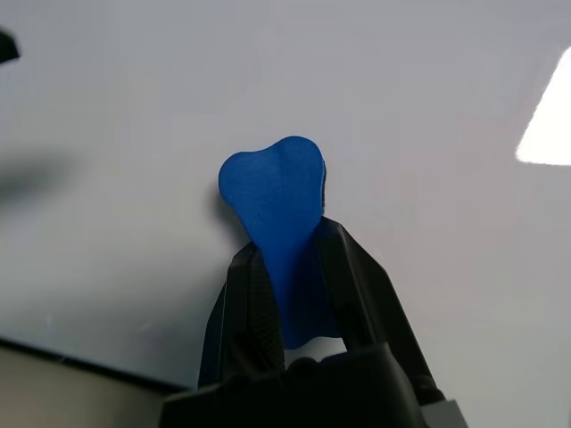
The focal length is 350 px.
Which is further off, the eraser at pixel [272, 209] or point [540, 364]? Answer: Point [540, 364]
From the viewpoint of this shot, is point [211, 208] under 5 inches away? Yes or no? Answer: No
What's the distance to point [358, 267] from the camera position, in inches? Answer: Roughly 3.9 inches
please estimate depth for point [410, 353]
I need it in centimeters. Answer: Roughly 7.6 centimeters
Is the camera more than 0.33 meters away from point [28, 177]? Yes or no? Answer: No
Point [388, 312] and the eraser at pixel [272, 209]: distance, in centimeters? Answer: Roughly 6.0 centimeters
